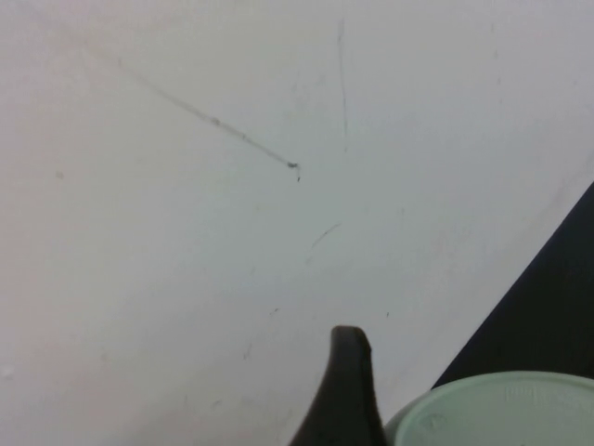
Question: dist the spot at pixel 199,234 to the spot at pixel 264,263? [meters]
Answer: Approximately 0.042 m.

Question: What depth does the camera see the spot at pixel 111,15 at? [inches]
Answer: It's 7.6 in away.

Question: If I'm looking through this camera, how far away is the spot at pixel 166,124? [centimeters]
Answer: Roughly 21.2 cm from the viewpoint.

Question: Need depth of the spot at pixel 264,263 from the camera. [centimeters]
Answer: I'd say 26.5 cm.

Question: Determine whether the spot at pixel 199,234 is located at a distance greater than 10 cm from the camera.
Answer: Yes

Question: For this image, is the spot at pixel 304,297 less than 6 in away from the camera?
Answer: No

